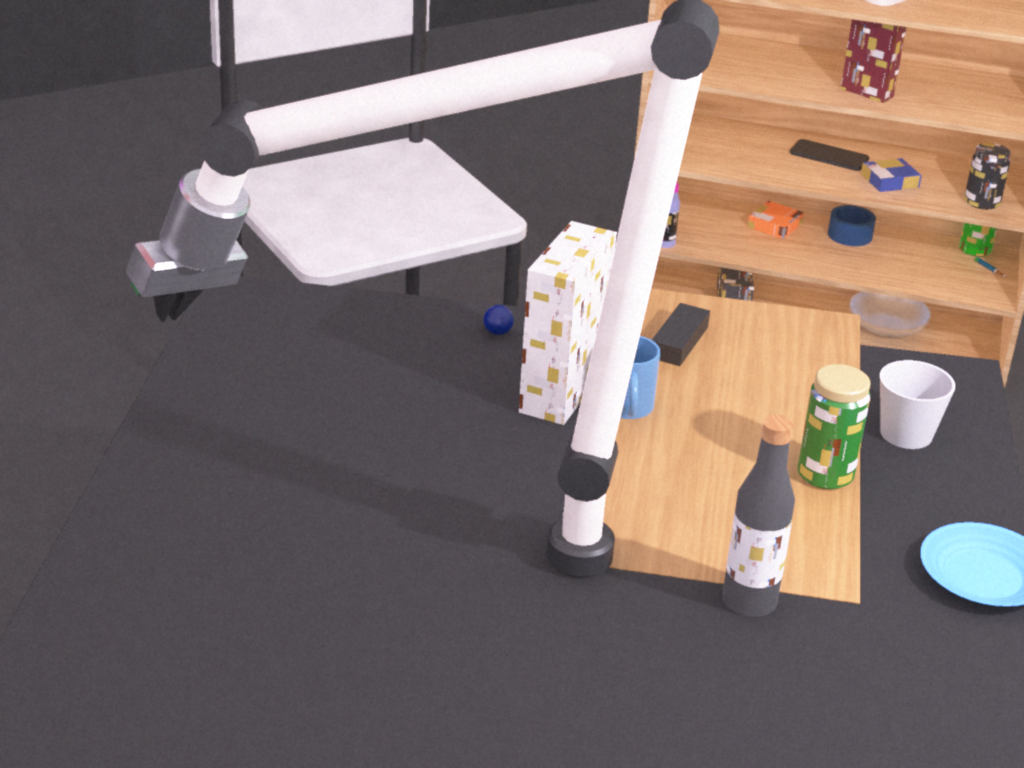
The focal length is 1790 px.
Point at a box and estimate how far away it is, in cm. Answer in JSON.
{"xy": [563, 320], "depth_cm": 212.0}
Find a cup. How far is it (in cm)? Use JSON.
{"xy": [913, 402], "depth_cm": 214.5}
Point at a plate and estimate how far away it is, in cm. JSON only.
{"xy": [977, 562], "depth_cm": 200.6}
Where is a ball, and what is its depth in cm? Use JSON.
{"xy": [498, 319], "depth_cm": 234.4}
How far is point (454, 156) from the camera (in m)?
4.432
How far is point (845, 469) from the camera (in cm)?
209.4
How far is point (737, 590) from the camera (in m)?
1.900
